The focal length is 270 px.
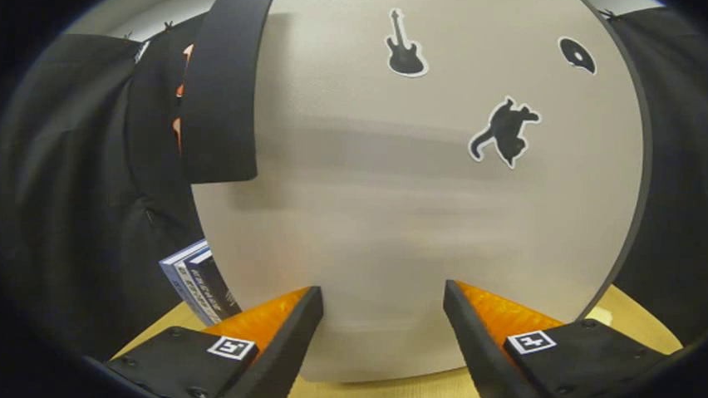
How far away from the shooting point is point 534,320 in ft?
0.289

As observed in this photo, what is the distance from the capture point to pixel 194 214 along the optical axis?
0.889 meters

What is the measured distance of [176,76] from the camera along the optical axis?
74.6 cm

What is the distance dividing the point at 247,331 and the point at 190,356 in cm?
3.7

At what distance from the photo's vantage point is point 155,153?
0.798m

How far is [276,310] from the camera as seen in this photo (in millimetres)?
127

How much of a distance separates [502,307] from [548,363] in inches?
2.16

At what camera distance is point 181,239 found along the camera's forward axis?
0.889 meters

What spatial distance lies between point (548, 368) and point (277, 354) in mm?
94

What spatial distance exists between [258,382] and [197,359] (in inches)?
0.90

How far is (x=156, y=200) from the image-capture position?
2.733ft

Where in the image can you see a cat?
[504, 130]

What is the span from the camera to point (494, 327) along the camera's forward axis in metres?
0.092

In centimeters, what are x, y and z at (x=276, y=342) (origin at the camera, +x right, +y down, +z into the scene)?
(-3.3, 6.7, 9.4)

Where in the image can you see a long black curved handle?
(226, 79)

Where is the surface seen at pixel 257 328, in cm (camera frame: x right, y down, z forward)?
(-4.5, 6.6, 10.4)

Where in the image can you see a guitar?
(405, 46)
